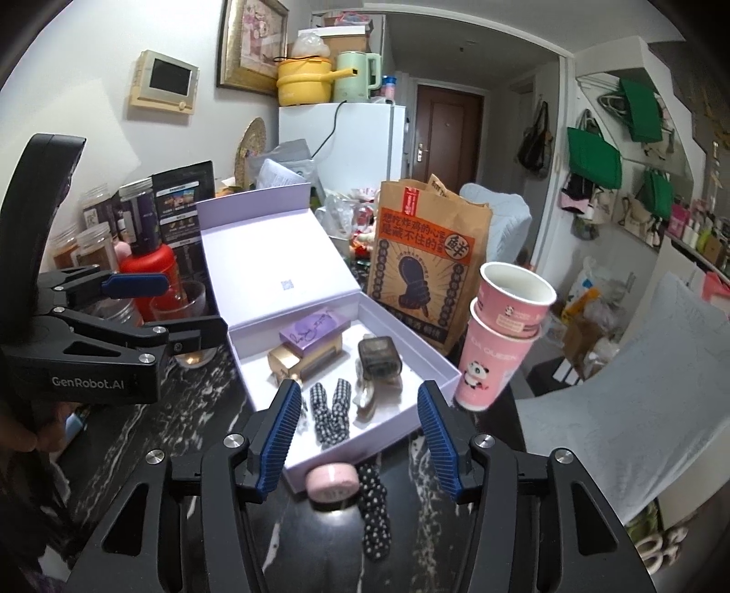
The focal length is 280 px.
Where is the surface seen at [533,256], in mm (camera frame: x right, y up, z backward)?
(1261, 401, -1733)

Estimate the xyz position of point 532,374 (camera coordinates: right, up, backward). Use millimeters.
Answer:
(889, -324, -1228)

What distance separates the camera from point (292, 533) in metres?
0.198

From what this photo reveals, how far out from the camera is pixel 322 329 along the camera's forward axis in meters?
0.366

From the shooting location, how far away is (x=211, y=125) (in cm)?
63.9

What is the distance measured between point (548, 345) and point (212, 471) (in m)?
1.959

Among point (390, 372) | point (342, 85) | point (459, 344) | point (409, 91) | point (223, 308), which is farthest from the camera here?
point (409, 91)

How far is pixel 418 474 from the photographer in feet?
0.850

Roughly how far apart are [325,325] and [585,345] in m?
1.675

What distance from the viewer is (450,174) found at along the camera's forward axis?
3.394m

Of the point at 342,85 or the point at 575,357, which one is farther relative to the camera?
the point at 575,357

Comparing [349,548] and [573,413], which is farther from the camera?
[573,413]

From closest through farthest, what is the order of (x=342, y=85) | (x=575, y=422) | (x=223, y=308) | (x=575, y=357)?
(x=223, y=308)
(x=575, y=422)
(x=342, y=85)
(x=575, y=357)

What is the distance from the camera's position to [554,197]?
1425 millimetres

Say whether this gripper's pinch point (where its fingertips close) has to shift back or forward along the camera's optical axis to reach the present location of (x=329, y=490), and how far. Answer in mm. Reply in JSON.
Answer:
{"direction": "forward", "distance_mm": 79}

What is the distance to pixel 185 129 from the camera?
0.540 metres

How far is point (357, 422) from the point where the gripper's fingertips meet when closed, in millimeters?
205

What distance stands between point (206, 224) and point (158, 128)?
365 mm

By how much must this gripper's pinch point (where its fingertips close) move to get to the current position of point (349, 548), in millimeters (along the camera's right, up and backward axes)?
(-10, -181, -61)

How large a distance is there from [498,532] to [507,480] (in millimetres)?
20

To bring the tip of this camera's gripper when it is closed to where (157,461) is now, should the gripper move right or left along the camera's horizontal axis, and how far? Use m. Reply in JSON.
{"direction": "left", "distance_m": 0.064}

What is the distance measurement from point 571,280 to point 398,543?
2.205m

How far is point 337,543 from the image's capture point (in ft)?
0.636

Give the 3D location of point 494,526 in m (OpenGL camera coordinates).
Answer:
(0.033, -0.053, -0.048)

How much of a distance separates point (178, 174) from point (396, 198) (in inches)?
15.35

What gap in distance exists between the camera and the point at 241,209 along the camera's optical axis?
0.456 meters

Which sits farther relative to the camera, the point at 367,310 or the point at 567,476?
the point at 367,310
